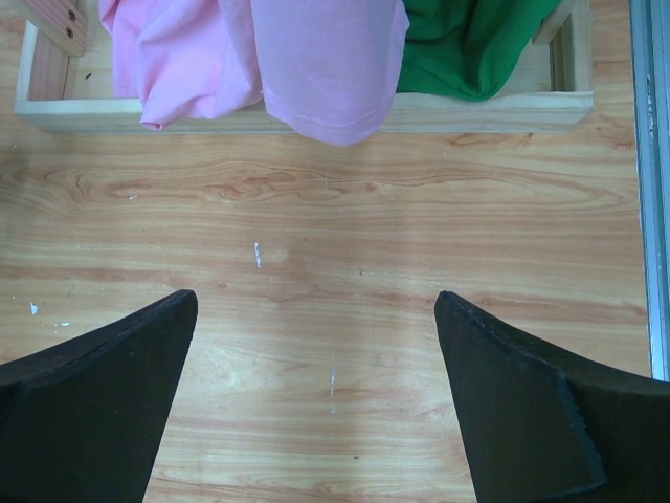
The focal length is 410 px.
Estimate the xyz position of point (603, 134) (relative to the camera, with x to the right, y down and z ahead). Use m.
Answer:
(0.274, -0.115, 0.406)

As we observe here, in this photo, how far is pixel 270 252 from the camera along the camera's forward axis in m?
0.422

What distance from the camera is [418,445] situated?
1.245ft

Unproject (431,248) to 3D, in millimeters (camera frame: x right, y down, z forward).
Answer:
(100, 0, 406)

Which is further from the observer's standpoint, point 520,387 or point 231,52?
point 231,52

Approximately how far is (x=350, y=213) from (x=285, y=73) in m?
0.208

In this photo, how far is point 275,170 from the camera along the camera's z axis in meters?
0.435

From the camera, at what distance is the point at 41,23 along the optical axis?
42.2 centimetres

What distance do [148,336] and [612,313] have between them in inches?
16.41

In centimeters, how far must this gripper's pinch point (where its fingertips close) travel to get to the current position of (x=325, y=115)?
13.1

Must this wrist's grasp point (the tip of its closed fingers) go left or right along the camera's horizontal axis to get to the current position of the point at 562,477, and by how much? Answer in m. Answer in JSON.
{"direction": "right", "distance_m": 0.047}

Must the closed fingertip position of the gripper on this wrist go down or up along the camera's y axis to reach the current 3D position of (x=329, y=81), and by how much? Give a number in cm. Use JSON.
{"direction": "up", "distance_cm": 10.6}

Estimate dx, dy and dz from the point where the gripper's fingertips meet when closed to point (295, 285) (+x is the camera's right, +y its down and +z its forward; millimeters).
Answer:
(-30, 18, 265)

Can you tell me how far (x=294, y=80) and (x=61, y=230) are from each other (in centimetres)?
36.7

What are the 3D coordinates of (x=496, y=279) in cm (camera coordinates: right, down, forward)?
(16.1, 3.0, 39.6)

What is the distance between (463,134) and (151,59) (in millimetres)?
306

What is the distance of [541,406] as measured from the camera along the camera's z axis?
3.03 inches

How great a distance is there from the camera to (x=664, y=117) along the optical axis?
418 mm

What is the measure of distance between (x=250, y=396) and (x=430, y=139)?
12.52 inches

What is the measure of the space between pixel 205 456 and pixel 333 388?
14.3 centimetres

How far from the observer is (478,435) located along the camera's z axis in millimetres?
109

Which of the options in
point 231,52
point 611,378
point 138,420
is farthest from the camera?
point 231,52

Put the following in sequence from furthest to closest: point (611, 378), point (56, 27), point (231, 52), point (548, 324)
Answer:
point (56, 27) > point (548, 324) > point (231, 52) > point (611, 378)

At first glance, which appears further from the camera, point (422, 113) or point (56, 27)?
point (56, 27)

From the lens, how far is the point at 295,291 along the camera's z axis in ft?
1.355

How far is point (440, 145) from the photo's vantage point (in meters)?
0.421

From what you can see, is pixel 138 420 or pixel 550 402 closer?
pixel 550 402
